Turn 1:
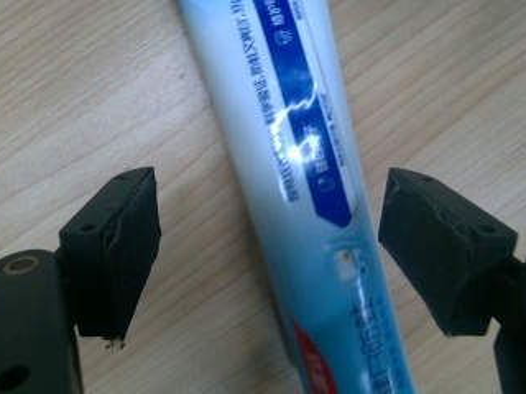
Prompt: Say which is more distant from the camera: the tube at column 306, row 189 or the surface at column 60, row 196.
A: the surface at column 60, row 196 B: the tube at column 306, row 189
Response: A

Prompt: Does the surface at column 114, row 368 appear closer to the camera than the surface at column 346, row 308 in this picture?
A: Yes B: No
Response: B

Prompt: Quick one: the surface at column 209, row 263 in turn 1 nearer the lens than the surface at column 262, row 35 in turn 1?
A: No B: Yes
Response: A

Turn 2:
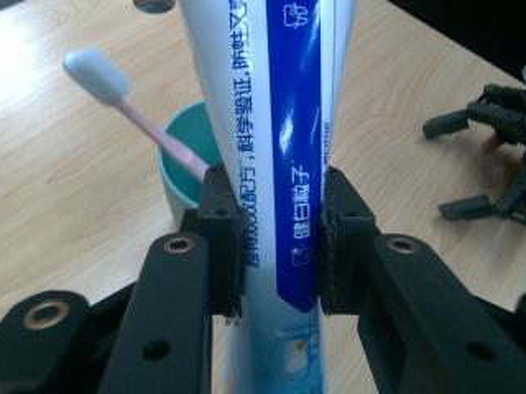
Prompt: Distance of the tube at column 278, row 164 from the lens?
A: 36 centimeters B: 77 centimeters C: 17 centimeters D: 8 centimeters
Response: D

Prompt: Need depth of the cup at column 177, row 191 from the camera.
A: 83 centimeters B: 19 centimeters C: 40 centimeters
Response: B

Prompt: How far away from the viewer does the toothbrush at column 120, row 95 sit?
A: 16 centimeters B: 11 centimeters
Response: A

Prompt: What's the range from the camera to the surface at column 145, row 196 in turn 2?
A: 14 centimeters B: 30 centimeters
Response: B

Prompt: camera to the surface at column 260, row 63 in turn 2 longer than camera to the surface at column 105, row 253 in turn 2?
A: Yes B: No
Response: B

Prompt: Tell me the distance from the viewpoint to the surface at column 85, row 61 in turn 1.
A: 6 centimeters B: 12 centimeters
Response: B

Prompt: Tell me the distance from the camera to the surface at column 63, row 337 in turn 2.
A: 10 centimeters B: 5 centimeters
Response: B

